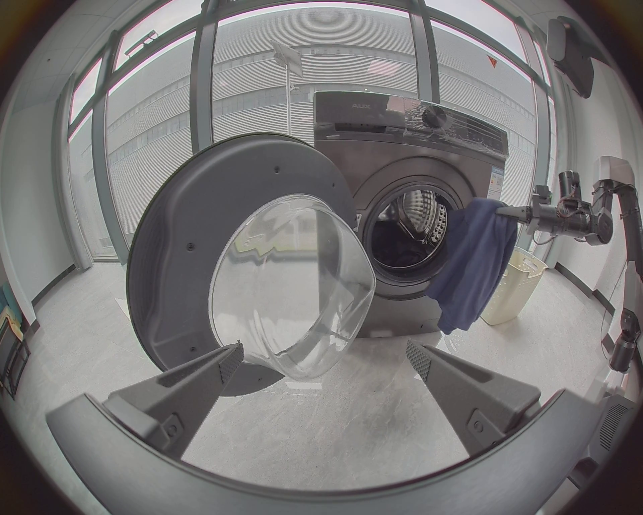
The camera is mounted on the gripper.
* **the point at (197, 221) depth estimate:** 139 mm.
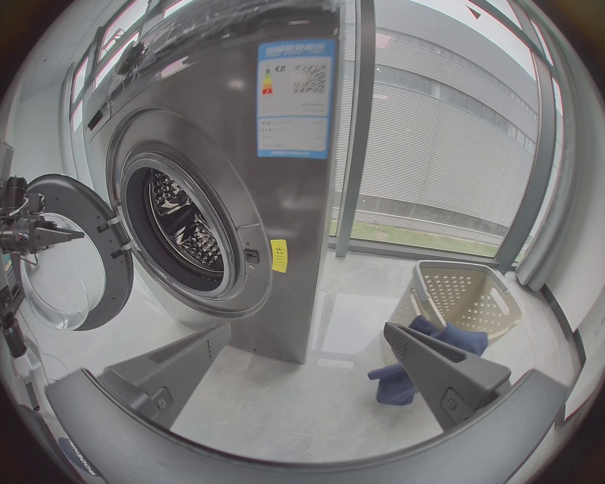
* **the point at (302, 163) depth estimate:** 145 mm.
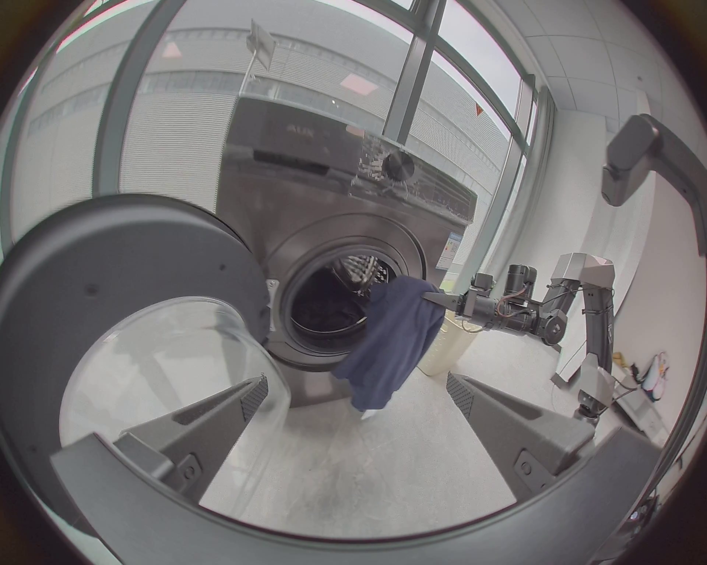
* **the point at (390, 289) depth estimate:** 391 mm.
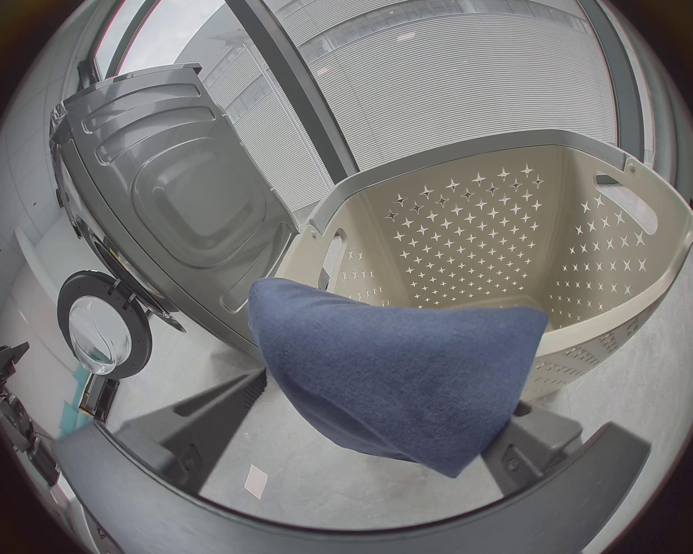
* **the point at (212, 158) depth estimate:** 321 mm.
